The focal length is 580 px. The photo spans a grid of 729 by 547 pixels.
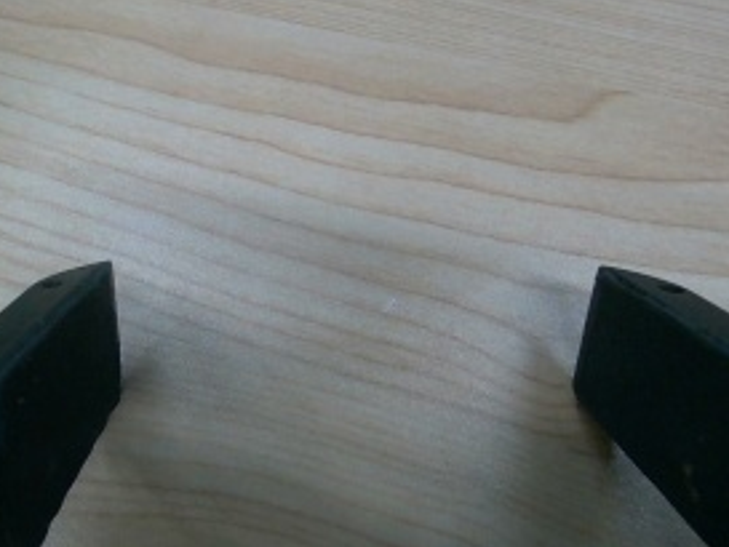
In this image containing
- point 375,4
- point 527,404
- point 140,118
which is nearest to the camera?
point 527,404

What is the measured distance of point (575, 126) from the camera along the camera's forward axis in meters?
0.14

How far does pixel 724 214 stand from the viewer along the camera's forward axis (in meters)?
0.13

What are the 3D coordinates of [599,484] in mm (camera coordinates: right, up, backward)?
(38, -34, -99)

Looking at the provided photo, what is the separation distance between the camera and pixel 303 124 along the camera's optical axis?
128 millimetres

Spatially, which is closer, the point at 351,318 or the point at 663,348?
the point at 663,348

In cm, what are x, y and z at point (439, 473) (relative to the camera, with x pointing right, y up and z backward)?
(1.2, -3.3, -9.7)

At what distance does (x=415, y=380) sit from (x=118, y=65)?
3.91 inches

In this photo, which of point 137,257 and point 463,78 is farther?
point 463,78

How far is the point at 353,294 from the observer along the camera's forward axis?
0.361 feet

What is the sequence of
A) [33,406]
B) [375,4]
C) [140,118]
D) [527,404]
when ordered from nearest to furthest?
[33,406]
[527,404]
[140,118]
[375,4]

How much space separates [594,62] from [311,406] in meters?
0.11

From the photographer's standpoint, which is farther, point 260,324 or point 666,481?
point 260,324

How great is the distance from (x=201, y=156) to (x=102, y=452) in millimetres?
63

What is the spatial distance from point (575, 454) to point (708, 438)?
0.104 ft

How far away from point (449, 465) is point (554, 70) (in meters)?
0.10

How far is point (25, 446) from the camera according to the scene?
60mm

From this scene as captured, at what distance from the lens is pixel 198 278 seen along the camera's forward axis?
108 mm

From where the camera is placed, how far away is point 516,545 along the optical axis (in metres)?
0.09

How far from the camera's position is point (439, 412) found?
0.10 metres

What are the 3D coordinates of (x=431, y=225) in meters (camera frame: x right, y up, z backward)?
(0.013, 0.010, -0.119)

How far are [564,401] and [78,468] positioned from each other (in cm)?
7.9

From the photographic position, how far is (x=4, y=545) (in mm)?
58
